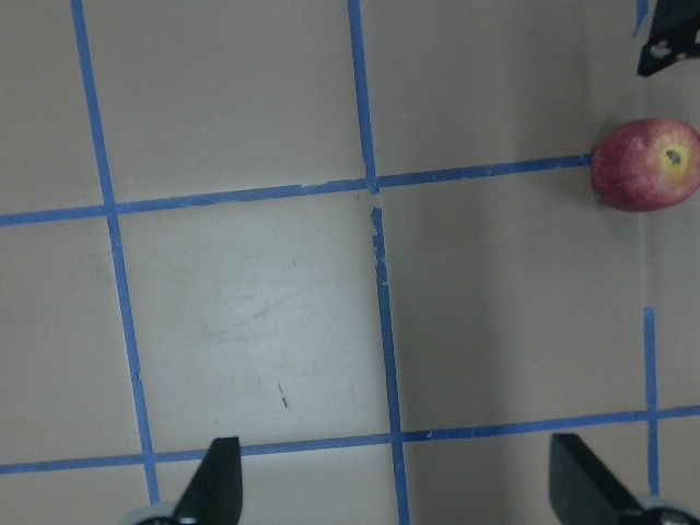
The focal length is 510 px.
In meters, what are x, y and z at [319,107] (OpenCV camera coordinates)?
(-0.029, -0.138, 0.445)

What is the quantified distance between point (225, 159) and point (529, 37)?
0.930 ft

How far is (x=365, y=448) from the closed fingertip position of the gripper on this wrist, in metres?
0.346

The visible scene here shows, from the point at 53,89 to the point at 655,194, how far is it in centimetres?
51.3

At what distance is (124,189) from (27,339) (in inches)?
6.79

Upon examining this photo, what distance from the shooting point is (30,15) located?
439 millimetres

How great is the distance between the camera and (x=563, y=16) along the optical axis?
1.412 feet

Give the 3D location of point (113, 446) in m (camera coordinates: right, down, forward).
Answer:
(-0.232, 0.177, 0.490)

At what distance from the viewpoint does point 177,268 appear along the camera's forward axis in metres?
0.466

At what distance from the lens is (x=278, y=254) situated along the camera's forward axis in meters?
0.462

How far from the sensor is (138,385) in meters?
0.482

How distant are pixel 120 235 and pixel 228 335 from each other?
0.437 feet

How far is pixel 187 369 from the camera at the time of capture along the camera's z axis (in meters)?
0.479

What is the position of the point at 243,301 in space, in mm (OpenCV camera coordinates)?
(-101, 34, 469)

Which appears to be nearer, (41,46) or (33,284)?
(41,46)

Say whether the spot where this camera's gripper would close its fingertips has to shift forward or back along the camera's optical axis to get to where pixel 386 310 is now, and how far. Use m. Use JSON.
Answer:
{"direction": "forward", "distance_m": 0.307}

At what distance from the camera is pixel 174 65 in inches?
17.41

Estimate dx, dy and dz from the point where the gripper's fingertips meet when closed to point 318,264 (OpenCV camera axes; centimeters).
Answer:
(-4.4, -5.8, 30.3)

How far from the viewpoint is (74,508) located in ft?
1.637

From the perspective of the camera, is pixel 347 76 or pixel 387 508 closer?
pixel 347 76

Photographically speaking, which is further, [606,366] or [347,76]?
[606,366]

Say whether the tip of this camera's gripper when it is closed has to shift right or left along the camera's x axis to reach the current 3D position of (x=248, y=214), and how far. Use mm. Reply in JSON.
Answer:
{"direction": "left", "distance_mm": 107}

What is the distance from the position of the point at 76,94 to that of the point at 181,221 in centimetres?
14.3

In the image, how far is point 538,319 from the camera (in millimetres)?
465

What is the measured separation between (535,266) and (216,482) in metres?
0.394
